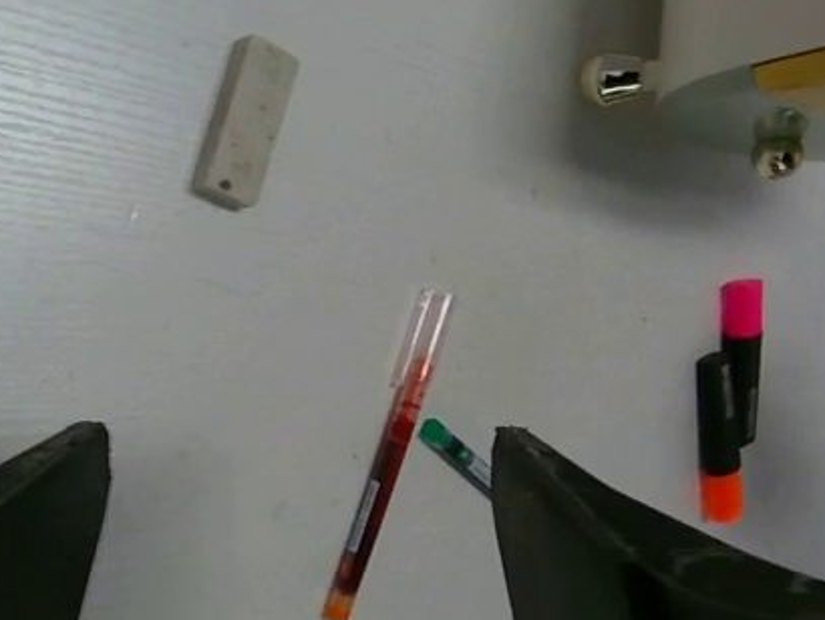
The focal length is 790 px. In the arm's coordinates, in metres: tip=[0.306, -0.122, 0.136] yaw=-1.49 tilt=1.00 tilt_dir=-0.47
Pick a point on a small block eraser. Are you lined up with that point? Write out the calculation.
Small block eraser: pixel (252, 99)
Going straight down, the gripper lands at: (64, 381)
Gap right in the image ≈ 0.061 m
Gap up in the image ≈ 0.091 m
Image right, in the arm's axes = (cos(yaw), sin(yaw)) = (cos(-1.49), sin(-1.49)) = (0.081, -0.997)
Image up, in the arm's axes = (-sin(yaw), cos(yaw)) = (0.997, 0.081)
Move = gap right × image right + gap up × image up = 0.061 × (0.081, -0.997) + 0.091 × (0.997, 0.081) = (0.096, -0.053) m
Target = tip + move = (0.306, -0.122) + (0.096, -0.053) = (0.402, -0.175) m
Length of the move = √(0.096² + (-0.053)²) = 0.110 m
Lined up (within 0.02 m)? 0.110 ≥ 0.02, so no
